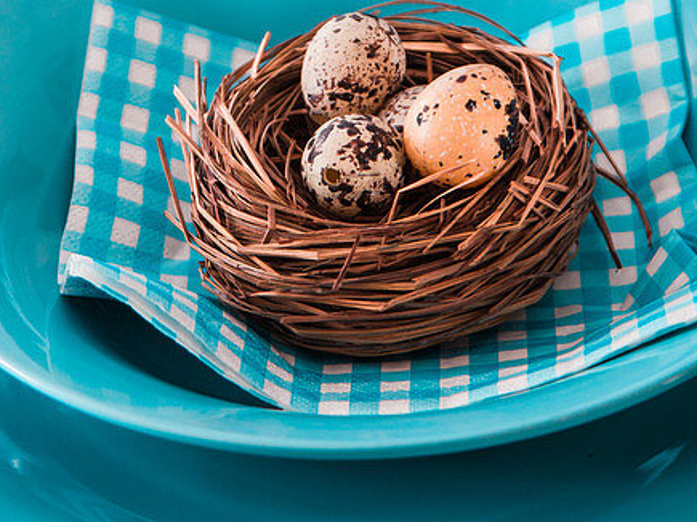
range to the dried straw in nest at (420,224) - 63.0 cm.
point (148,239) z distance from camera - 67.0 cm.
the blue and white checkered napkin at (463,372) depth from viewpoint - 61.3 cm.
depth to point (622,125) - 67.7 cm.
point (372,479) camera depth - 60.3 cm.
direct distance the blue and white checkered napkin at (463,372)–the dried straw in nest at (420,224) - 3.9 cm.
sensor-to-point (228,479) distance - 60.5 cm.
